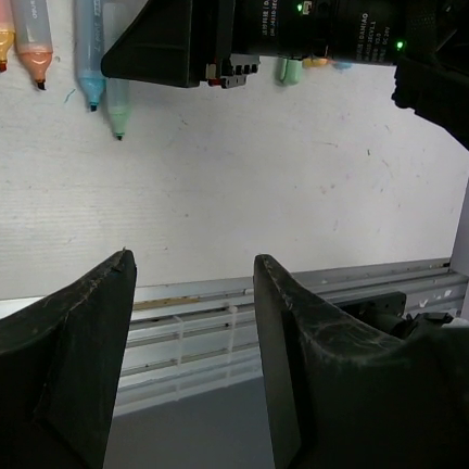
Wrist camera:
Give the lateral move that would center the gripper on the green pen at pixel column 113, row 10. 6.9 cm left
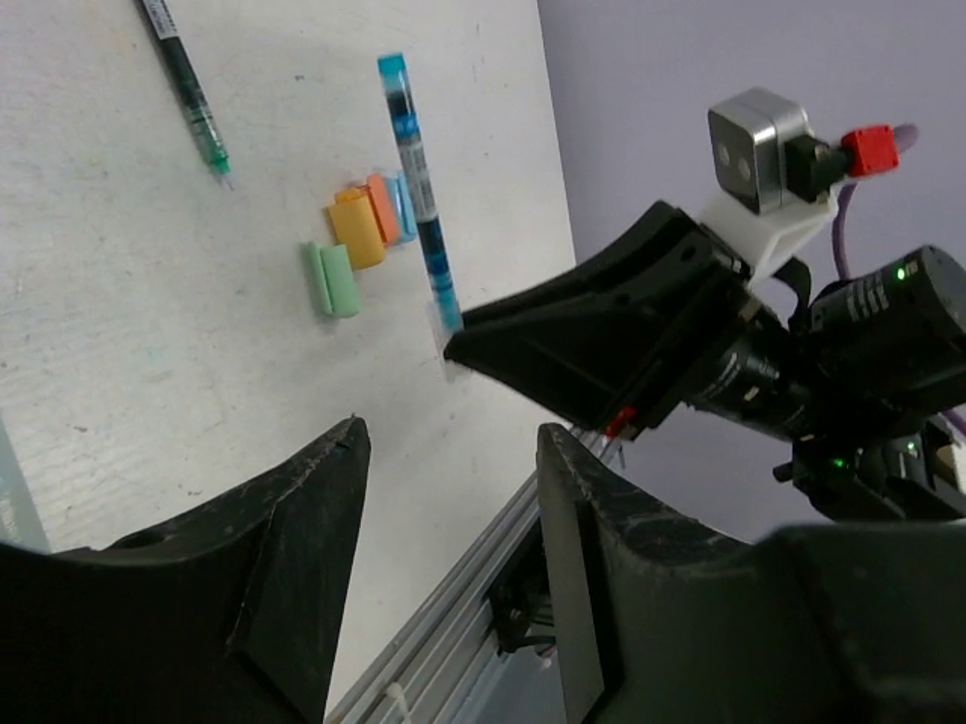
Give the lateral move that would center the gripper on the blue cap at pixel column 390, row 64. 2.2 cm left
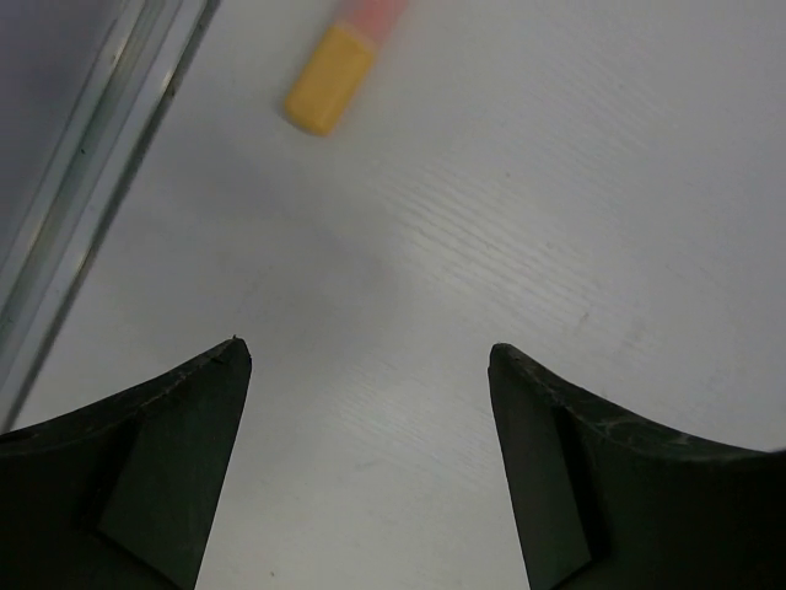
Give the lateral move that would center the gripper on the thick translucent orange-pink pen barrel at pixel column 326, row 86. 2.0 cm left
